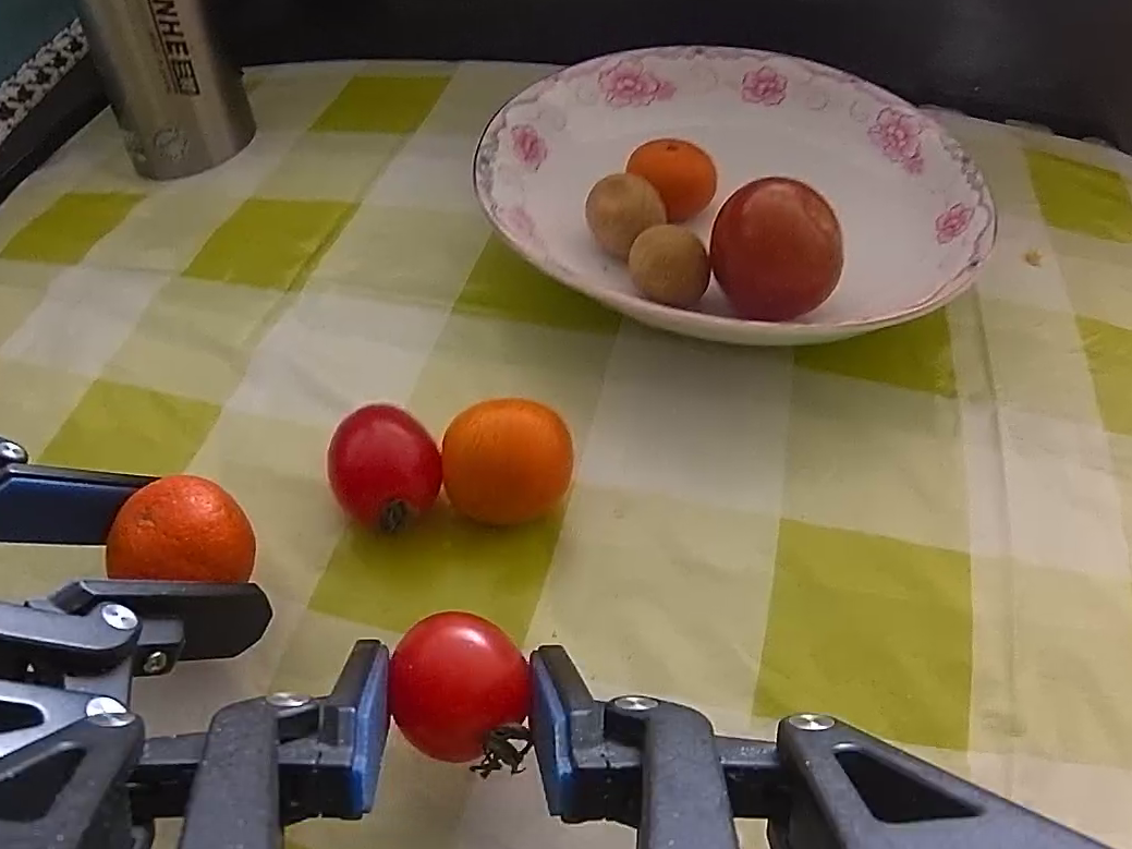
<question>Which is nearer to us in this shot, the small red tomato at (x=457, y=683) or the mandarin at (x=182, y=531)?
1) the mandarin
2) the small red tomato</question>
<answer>2</answer>
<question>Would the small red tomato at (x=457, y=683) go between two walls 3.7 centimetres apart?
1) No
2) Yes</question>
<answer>2</answer>
